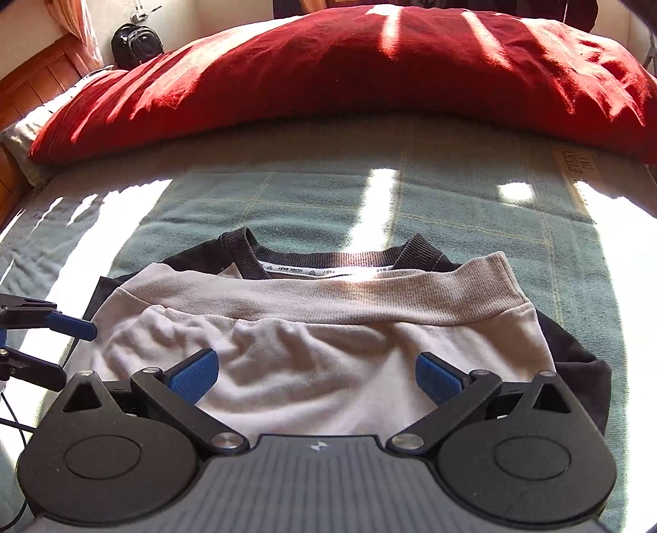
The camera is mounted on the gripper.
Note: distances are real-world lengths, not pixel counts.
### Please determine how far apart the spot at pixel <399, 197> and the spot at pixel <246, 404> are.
Straight line: 23.2 centimeters.

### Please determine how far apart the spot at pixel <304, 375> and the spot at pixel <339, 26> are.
Straight line: 51.8 centimeters.

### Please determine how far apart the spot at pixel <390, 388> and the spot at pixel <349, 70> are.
Straight line: 38.7 centimeters.

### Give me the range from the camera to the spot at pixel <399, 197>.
Approximately 29.0 centimeters.

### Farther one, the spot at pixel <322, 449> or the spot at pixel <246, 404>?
It's the spot at pixel <246, 404>.

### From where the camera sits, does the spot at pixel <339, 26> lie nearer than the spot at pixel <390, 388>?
No

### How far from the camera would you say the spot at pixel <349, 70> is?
34.0 centimeters, roughly.

